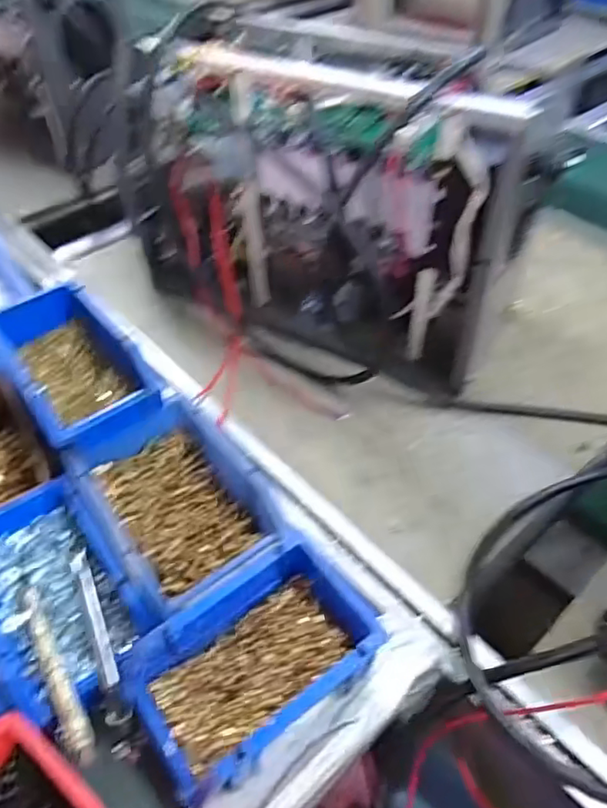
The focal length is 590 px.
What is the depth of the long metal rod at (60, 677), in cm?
40.8
